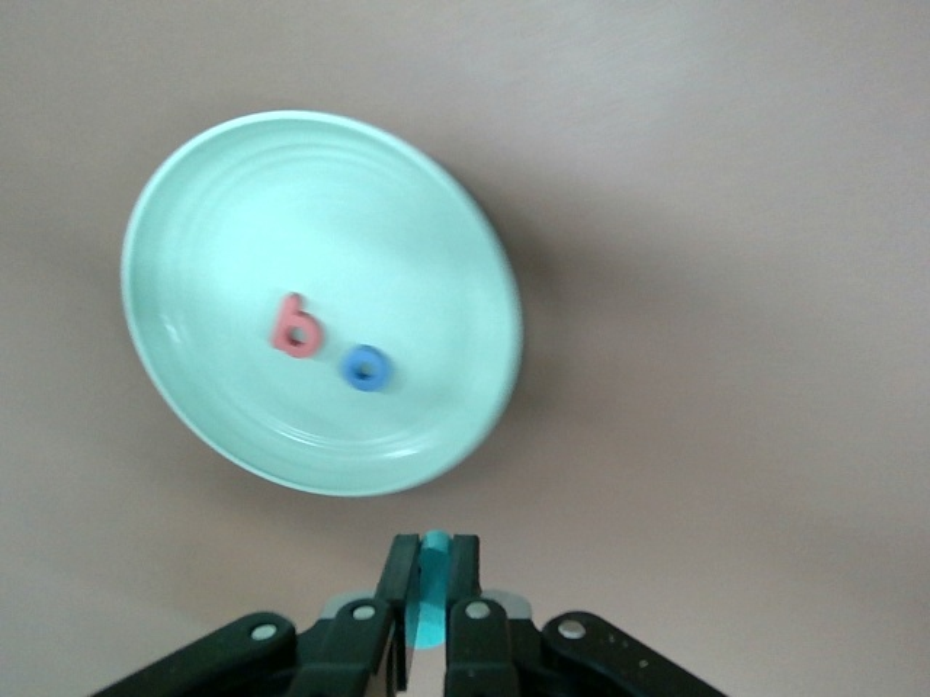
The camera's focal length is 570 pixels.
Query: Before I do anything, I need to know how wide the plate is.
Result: 0.197 m
